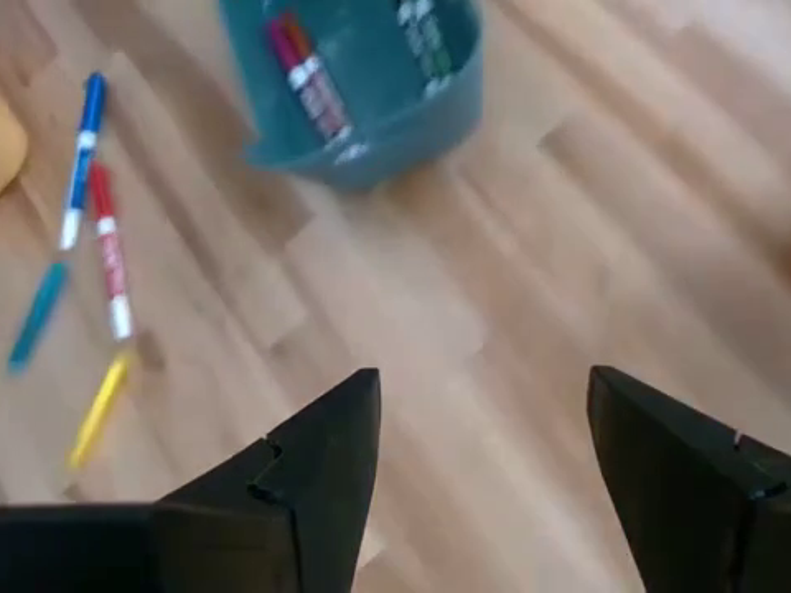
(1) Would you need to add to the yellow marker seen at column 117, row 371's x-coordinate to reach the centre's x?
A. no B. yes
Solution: B
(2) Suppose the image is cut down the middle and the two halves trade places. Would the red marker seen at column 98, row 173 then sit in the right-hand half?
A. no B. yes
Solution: B
